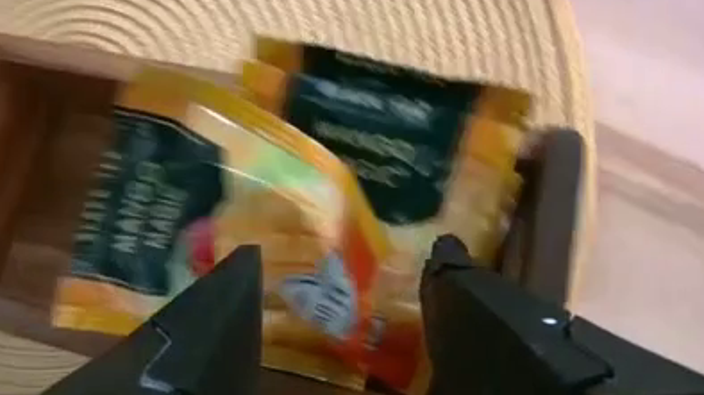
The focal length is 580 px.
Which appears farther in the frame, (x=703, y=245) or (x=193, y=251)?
(x=703, y=245)

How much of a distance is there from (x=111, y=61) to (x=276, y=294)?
8.8 centimetres

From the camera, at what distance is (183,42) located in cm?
21.9

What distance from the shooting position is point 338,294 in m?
0.120

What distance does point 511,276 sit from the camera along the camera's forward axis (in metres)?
0.128

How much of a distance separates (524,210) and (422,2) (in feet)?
0.381

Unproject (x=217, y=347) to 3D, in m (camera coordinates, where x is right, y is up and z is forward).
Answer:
(-0.016, -0.018, 0.069)

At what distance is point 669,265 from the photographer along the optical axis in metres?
0.193

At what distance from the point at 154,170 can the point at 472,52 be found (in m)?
0.134

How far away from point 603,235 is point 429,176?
0.093 meters

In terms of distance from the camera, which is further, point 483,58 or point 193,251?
point 483,58

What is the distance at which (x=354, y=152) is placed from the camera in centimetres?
13.0

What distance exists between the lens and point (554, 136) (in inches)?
5.12

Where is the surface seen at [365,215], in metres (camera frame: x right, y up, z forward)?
(0.003, -0.004, 0.125)

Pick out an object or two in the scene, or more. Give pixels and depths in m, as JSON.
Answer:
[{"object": "orange packet", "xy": [283, 226], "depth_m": 0.116}]

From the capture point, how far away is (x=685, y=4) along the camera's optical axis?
0.217 meters

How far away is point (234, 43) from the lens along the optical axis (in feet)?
0.715

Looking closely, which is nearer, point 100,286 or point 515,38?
point 100,286
